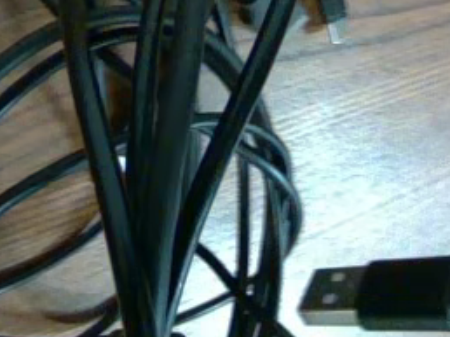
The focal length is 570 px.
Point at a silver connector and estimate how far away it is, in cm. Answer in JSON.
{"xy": [327, 309], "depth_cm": 10.8}
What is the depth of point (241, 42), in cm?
18.7
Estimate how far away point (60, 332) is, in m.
0.178
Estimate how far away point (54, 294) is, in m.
0.173
